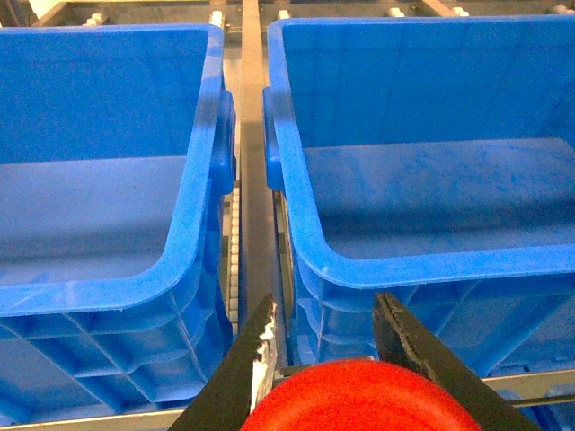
Prompt: depth of the spot at pixel [367, 84]
Round it.
Response: 0.41 m.

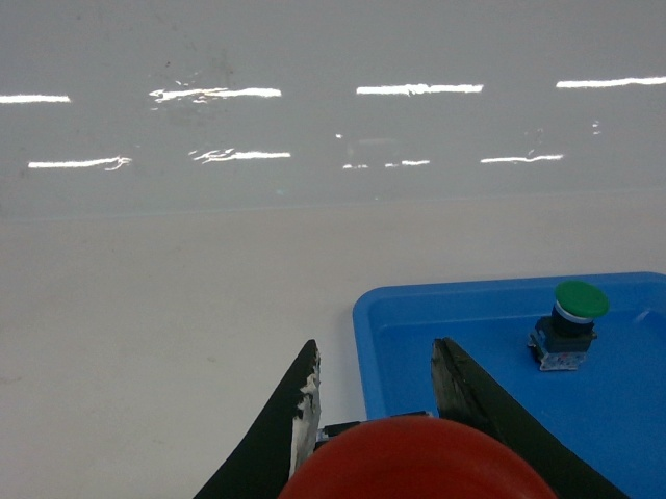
Prompt: depth of the green button near [569, 323]
Round it.
Response: 0.32 m.

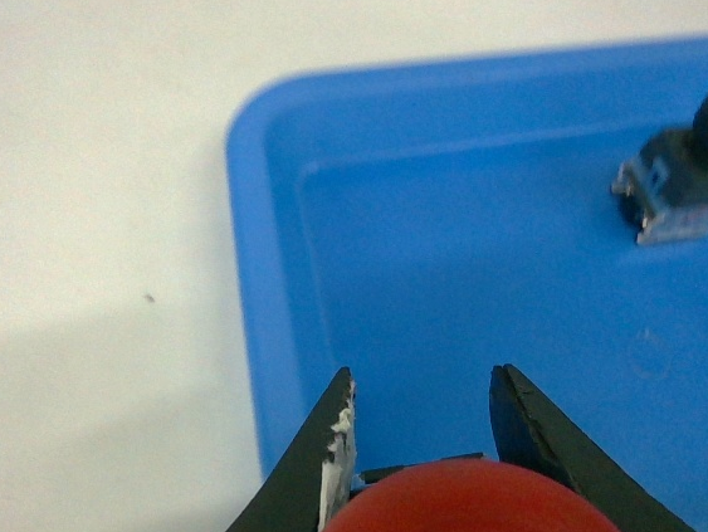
Prompt: depth of the red button near [473, 516]
Round it.
Response: 0.06 m.

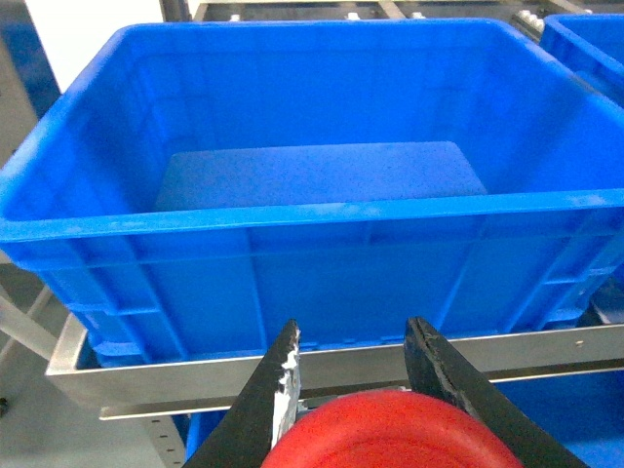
Prompt: depth of the spot at pixel [385, 221]
Round it.
Response: 0.21 m.

